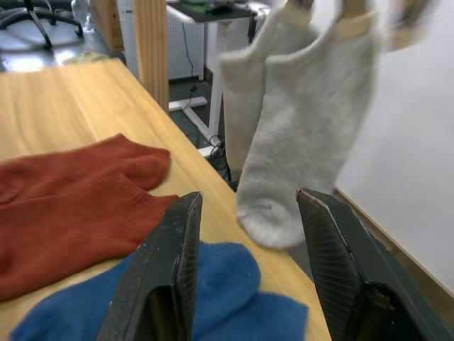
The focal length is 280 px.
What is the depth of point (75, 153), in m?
0.30
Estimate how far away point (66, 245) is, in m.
0.22
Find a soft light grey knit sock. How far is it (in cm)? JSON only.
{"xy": [319, 85], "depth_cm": 18.2}
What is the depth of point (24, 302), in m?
0.20
